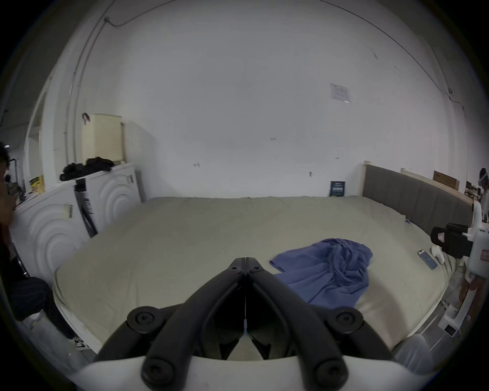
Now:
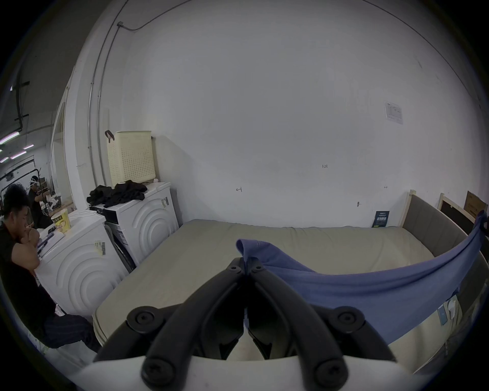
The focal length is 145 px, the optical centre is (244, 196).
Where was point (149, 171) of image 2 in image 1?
[117, 153]
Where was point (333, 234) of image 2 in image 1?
[286, 199]
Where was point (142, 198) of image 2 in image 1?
[109, 170]
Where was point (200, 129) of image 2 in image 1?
[165, 113]
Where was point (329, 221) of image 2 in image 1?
[283, 191]
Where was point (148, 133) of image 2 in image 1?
[119, 118]
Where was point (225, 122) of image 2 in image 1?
[186, 106]
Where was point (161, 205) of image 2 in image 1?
[125, 181]
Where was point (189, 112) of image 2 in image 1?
[156, 99]
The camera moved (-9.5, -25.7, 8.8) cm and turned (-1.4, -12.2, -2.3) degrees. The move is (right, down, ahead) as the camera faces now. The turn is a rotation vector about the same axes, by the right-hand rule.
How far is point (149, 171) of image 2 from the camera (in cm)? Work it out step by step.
Match in image 1: (117, 153)
Lens distortion: too large to triangulate
Depth by eye ≈ 110.6 cm
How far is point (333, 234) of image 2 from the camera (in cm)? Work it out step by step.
Match in image 1: (286, 199)
Lens distortion: too large to triangulate
Depth by eye ≈ 90.3 cm
